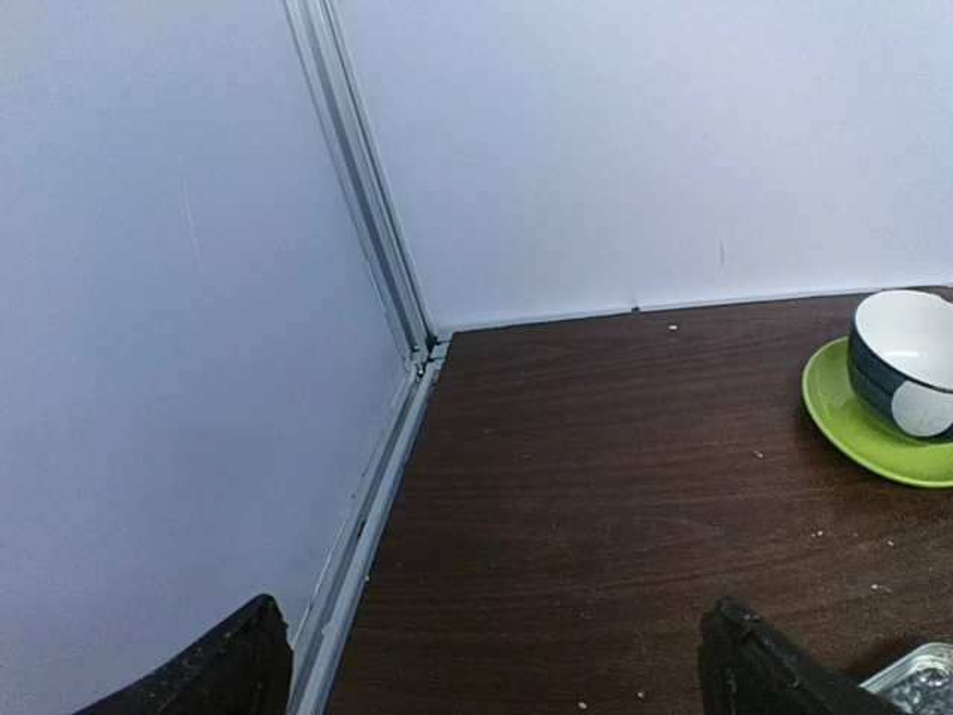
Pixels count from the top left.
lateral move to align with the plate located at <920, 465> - right 0.256 metres
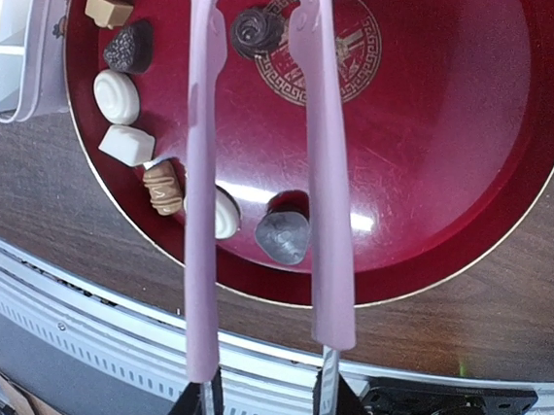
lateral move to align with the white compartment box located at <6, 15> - left 0.166 metres
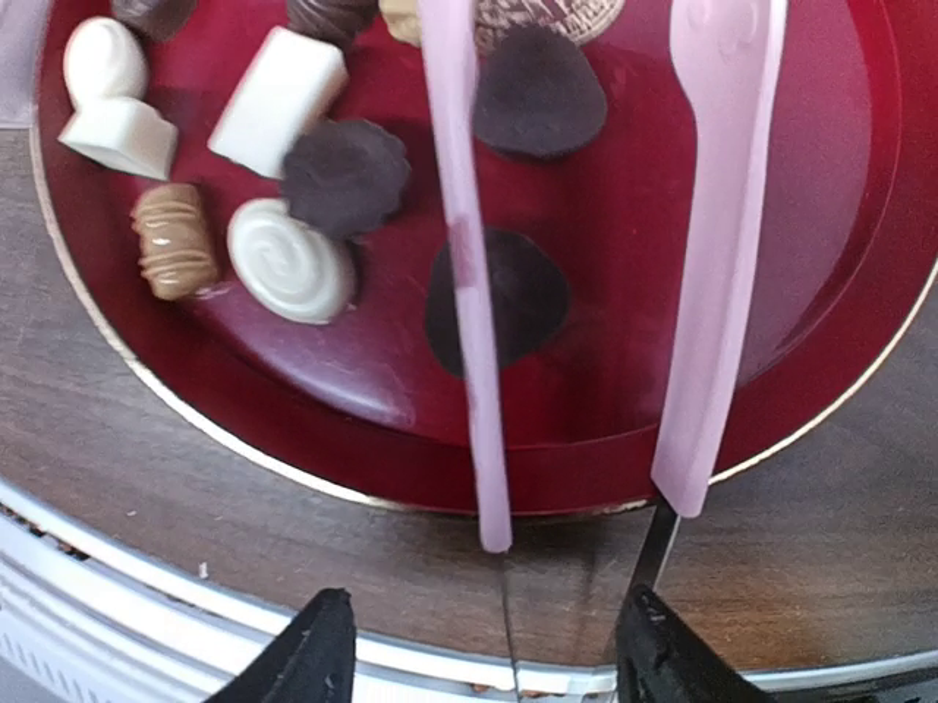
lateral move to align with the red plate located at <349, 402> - left 0.036 metres
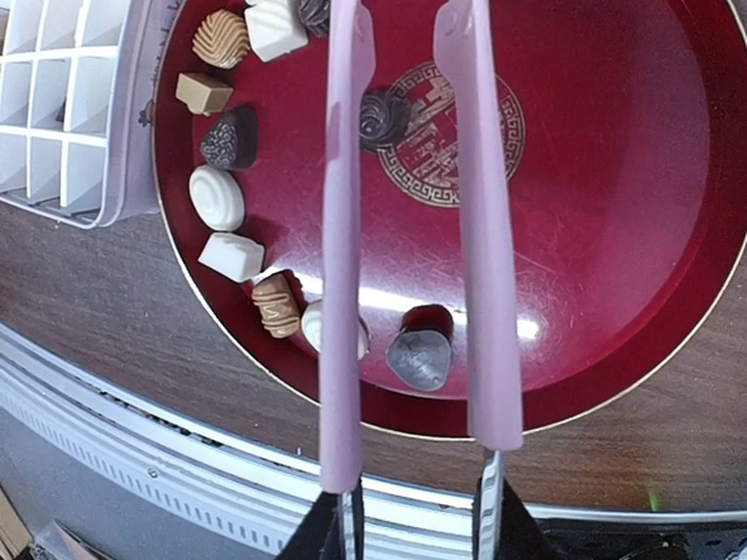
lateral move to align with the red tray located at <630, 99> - right 0.102 metres
